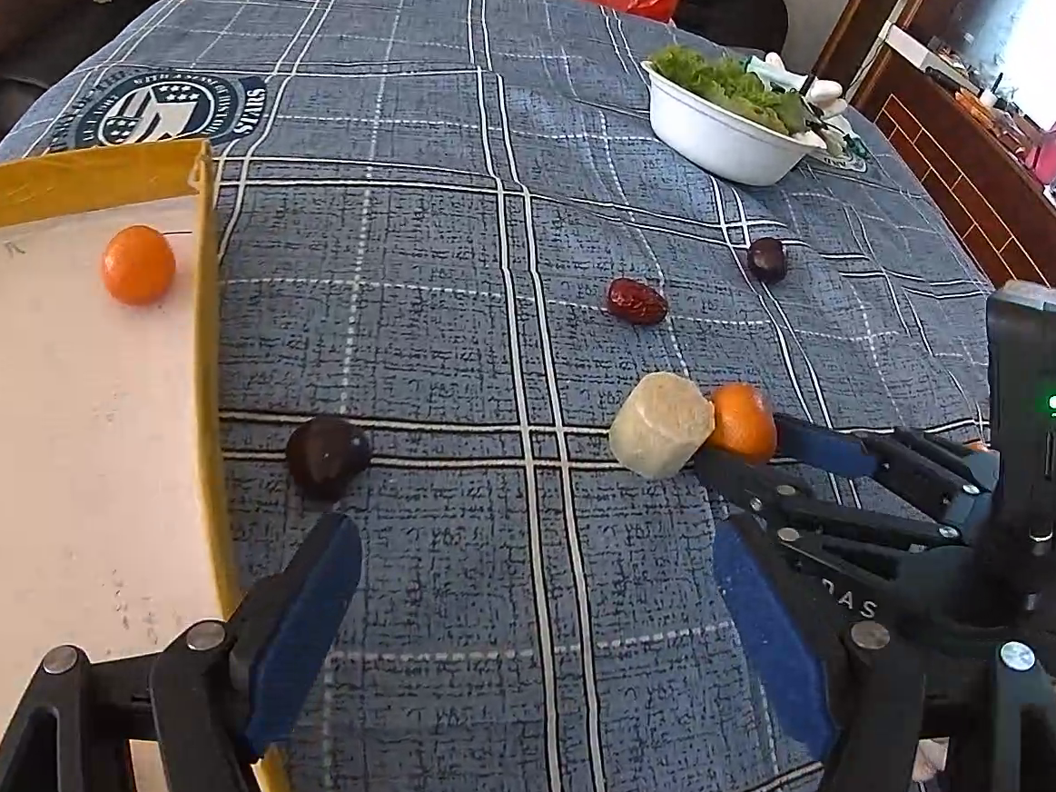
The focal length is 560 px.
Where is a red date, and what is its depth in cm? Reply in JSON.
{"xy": [634, 301], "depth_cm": 26.2}
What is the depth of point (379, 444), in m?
0.199
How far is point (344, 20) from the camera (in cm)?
41.9
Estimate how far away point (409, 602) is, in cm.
16.6
